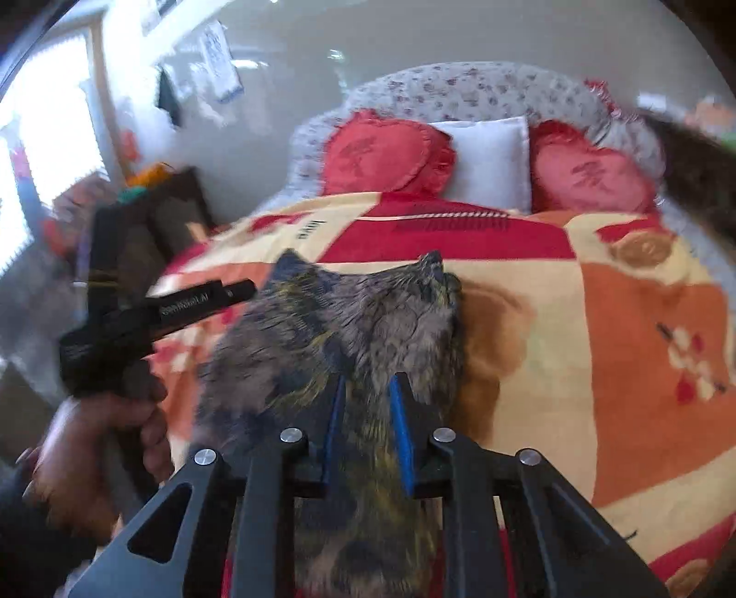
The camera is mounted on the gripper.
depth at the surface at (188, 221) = 160.6 centimeters
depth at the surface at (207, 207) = 159.3 centimeters
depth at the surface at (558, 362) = 17.6 centimeters
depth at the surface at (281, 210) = 52.2 centimeters
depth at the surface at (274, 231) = 42.6 centimeters
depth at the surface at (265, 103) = 104.6 centimeters
